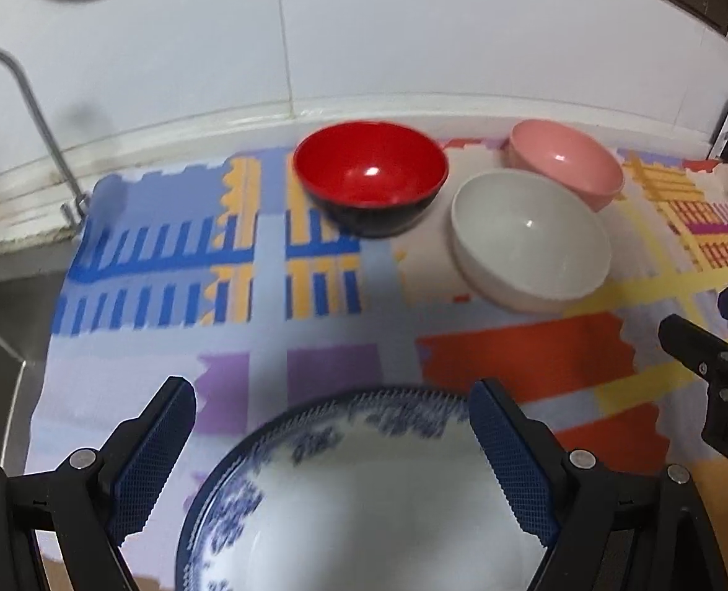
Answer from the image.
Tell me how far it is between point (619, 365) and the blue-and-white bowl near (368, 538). 21.3 centimeters
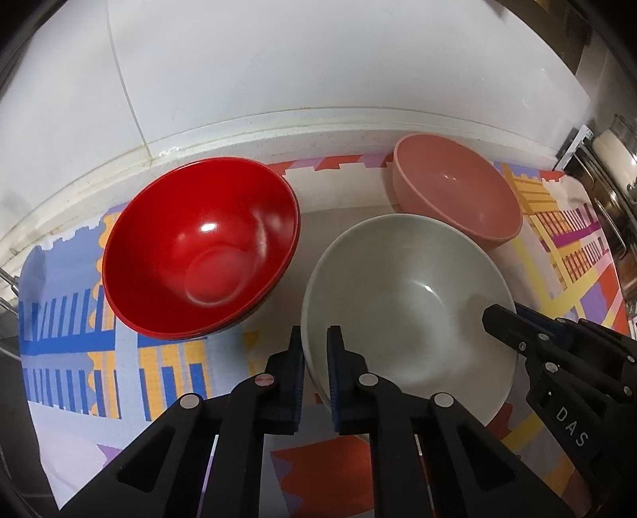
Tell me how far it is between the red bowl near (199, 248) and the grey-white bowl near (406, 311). 14.8 centimeters
